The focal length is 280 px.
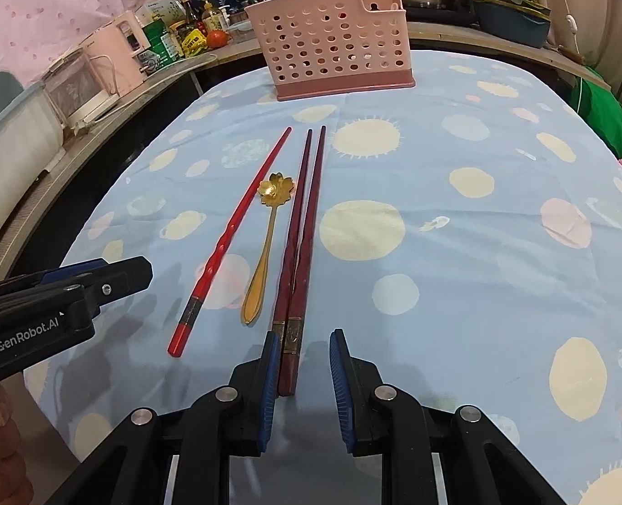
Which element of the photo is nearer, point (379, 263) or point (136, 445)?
point (136, 445)

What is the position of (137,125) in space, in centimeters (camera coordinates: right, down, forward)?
(-41.9, -32.2, 54.5)

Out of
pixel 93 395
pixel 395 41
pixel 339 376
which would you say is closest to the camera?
pixel 339 376

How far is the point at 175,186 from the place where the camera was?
0.876 ft

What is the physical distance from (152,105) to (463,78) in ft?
2.179

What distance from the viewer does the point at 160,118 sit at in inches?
23.36

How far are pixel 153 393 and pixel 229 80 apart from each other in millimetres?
614

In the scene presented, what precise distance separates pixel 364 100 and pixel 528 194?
0.207 metres

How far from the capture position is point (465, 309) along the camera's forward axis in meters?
0.126

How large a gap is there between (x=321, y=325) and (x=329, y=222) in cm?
7.1

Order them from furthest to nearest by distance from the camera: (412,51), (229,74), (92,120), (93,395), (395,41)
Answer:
(229,74)
(92,120)
(412,51)
(395,41)
(93,395)

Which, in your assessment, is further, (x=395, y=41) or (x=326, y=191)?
(x=395, y=41)

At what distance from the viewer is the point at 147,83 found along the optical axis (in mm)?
541

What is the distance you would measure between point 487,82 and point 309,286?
0.389 meters

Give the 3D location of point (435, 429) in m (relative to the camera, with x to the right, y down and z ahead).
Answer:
(0.036, 0.050, 0.063)

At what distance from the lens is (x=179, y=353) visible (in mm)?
146

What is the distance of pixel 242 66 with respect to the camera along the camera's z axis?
61.2 cm

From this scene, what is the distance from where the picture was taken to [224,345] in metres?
0.145

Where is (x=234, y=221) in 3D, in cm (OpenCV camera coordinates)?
(-5.6, -2.4, 20.4)

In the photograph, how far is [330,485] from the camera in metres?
0.090

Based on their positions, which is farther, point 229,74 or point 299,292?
point 229,74

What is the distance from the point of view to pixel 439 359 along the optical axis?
0.378 ft

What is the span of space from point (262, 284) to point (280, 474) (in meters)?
0.106
